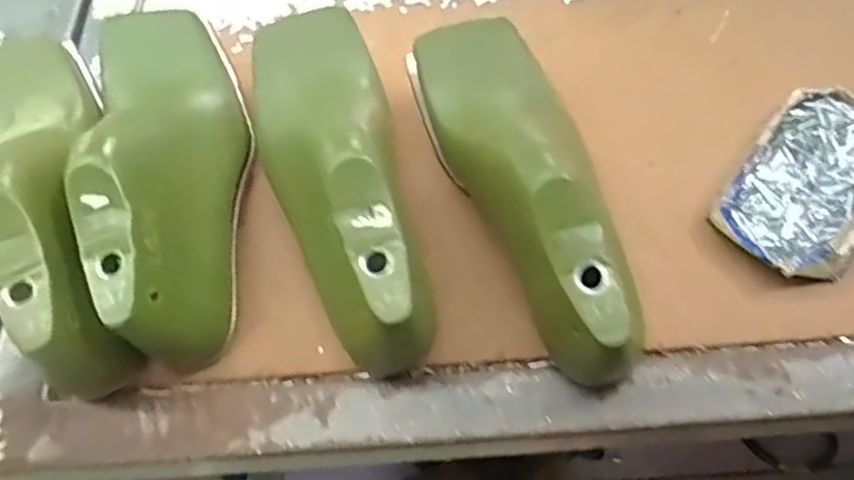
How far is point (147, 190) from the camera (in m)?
0.36
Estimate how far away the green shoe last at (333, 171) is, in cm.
38.5
